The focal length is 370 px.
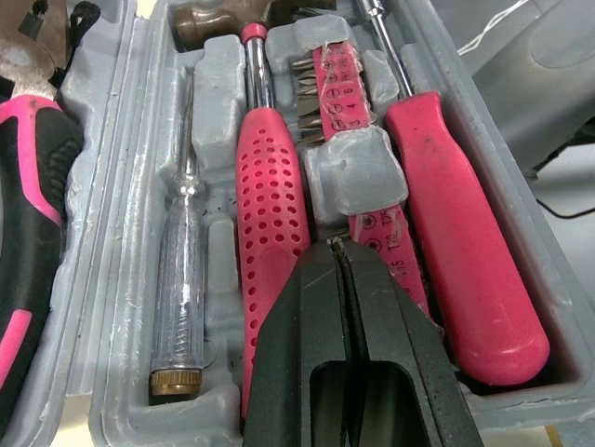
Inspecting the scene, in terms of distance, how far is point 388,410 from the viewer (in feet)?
0.20

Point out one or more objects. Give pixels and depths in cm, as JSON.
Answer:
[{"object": "red screwdriver", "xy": [455, 224], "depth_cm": 9.6}, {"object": "bit strip", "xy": [344, 101], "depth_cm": 12.7}]

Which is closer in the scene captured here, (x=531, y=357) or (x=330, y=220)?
(x=531, y=357)

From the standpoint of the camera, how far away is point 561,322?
0.275 ft

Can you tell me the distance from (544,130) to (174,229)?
0.906 feet

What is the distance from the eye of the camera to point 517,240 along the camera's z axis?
0.10m

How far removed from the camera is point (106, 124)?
0.13m

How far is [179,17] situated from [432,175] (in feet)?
0.42

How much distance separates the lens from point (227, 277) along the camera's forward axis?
10.6 cm

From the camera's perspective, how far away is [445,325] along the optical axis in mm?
92

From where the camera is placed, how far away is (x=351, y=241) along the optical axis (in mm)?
93

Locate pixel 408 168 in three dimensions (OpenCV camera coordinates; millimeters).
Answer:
(33, -16, 109)

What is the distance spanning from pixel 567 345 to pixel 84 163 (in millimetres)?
149

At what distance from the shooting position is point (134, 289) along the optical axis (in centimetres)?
9.9

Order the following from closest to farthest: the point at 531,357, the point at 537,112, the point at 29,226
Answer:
the point at 531,357 < the point at 29,226 < the point at 537,112

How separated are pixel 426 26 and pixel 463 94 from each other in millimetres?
38

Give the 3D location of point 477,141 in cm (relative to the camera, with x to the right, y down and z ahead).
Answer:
(5.4, -2.4, 11.1)
